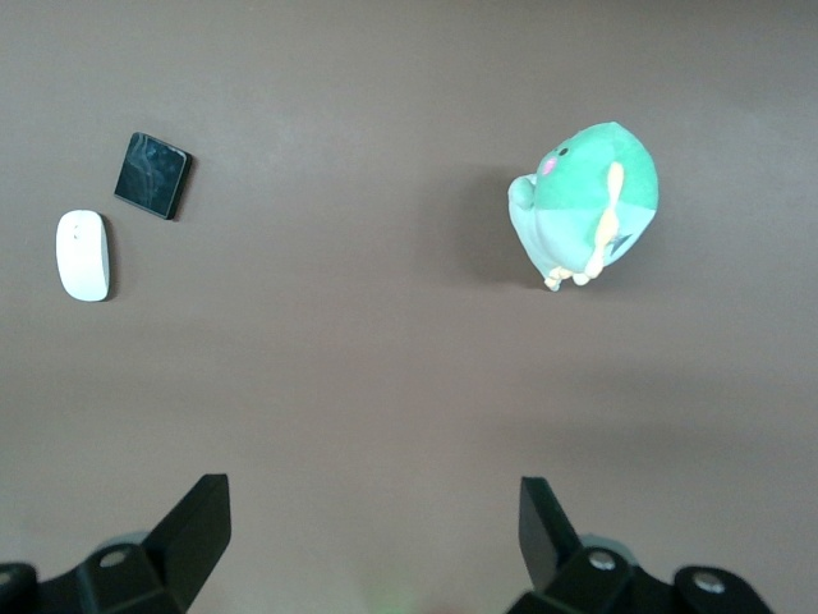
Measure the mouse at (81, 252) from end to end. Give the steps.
Real span ≈ 11.3 cm
Edges: (78, 210), (85, 300)
Span in pixels = √((85 − 78)² + (300 − 210)²) = 90 px
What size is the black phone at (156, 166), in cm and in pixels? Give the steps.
Real span ≈ 8.2 cm
Edges: (142, 207), (164, 143)
Span in pixels = √((164 − 142)² + (207 − 143)²) = 68 px
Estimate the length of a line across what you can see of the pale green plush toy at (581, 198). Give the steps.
Real span ≈ 10.9 cm
Edges: (547, 154), (624, 253)
Span in pixels = √((624 − 547)² + (253 − 154)²) = 125 px
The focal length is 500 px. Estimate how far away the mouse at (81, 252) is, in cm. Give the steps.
Depth = focal length × real span / span in pixels = 500 × 11.3 / 90 = 62.8 cm
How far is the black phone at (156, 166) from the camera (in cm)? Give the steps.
Depth = focal length × real span / span in pixels = 500 × 8.2 / 68 = 60.3 cm
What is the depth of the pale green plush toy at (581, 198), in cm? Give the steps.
Depth = focal length × real span / span in pixels = 500 × 10.9 / 125 = 43.6 cm
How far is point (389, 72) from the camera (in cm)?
56.7
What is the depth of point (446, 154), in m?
0.58
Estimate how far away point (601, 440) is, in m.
0.62
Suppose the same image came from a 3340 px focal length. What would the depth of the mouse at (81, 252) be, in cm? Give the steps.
Depth = focal length × real span / span in pixels = 3340 × 11.3 / 90 = 419.4 cm
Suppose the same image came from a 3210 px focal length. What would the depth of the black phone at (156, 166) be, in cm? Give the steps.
Depth = focal length × real span / span in pixels = 3210 × 8.2 / 68 = 387.1 cm
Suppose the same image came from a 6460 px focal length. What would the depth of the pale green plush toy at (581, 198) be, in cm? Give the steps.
Depth = focal length × real span / span in pixels = 6460 × 10.9 / 125 = 563.3 cm
